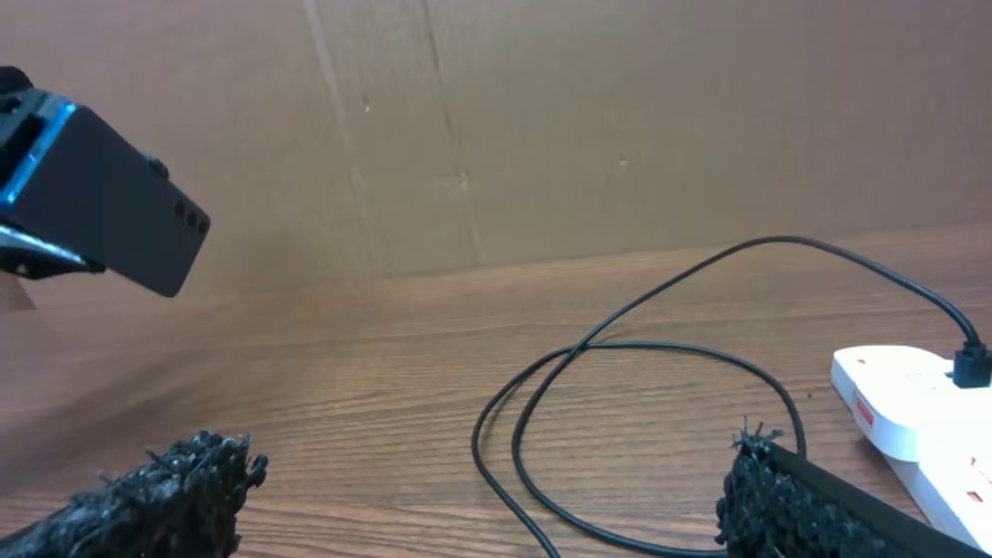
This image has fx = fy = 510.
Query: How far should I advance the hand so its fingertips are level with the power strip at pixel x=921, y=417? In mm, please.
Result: 133
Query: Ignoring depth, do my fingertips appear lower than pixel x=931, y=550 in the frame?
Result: no
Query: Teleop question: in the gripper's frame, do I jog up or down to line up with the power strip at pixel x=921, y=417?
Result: down
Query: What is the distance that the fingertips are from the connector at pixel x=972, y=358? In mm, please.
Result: 286
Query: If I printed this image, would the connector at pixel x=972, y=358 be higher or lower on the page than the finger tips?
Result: higher
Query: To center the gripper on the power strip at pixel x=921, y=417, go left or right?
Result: right
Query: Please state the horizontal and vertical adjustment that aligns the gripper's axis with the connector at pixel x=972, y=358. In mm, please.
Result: right 240, down 70
